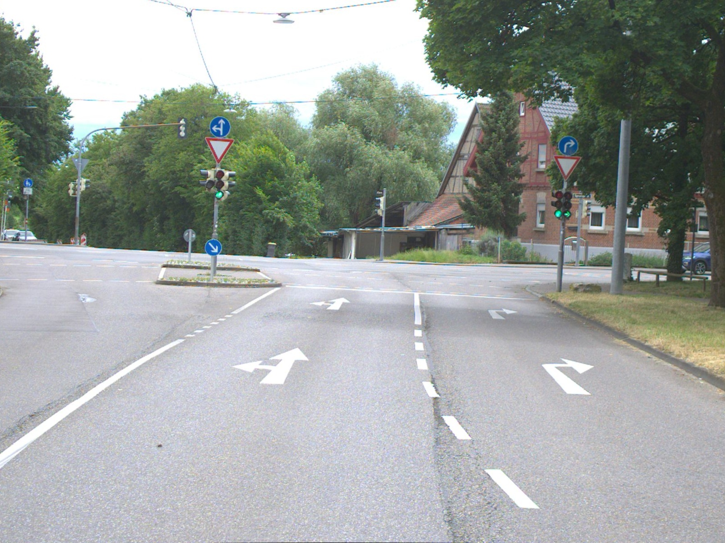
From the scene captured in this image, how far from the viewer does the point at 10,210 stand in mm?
77030

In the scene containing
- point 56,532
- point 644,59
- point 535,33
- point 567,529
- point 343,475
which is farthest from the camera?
point 535,33

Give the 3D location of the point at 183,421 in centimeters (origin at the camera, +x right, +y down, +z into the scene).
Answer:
(-147, 122, 1273)

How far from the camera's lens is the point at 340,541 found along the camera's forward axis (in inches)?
311

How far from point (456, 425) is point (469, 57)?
18.8 m

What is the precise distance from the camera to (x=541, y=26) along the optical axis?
100ft

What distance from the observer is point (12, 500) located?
8903 mm

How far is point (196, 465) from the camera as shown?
10308 mm

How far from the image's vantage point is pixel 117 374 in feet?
54.1

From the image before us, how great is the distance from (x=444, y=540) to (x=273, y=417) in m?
5.27

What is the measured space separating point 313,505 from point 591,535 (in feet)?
5.32

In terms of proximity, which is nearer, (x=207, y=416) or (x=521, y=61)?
(x=207, y=416)

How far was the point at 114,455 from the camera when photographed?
10.8 metres

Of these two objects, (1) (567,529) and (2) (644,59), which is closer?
(1) (567,529)

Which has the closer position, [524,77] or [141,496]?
[141,496]

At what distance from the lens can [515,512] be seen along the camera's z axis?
896 cm

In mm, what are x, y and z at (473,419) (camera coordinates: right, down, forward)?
(958, 1274, 13440)

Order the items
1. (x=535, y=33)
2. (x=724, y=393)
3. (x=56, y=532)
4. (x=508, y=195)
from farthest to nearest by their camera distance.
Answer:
(x=508, y=195), (x=535, y=33), (x=724, y=393), (x=56, y=532)

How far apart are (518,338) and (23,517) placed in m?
16.9

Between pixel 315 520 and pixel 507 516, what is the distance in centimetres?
110

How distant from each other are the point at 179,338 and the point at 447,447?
10450 millimetres

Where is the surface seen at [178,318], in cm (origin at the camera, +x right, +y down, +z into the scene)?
(-304, 78, 2558)

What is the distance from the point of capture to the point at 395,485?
968 centimetres
